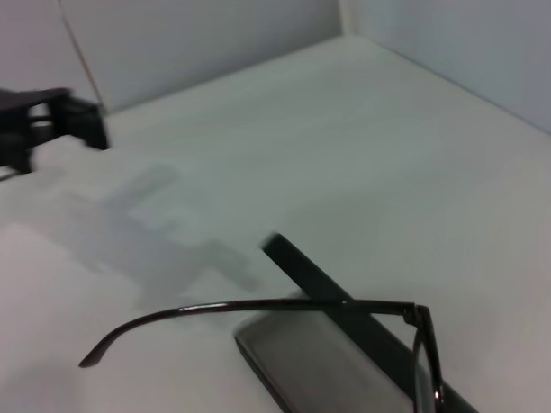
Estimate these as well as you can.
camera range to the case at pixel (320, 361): 37.4 centimetres
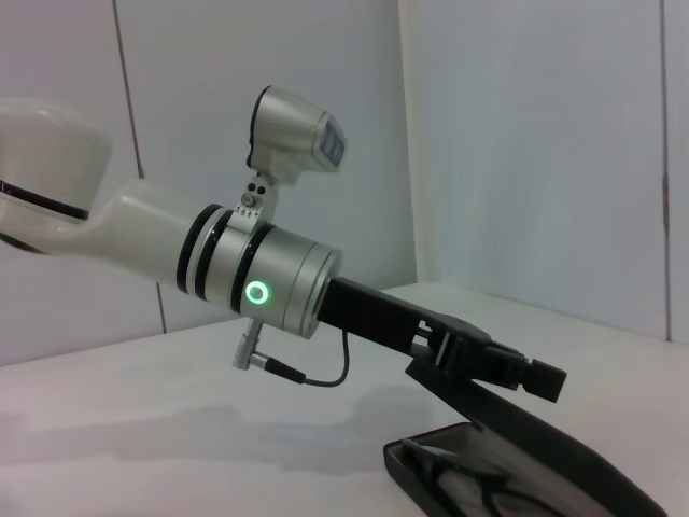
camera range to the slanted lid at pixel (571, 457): 31.8 centimetres
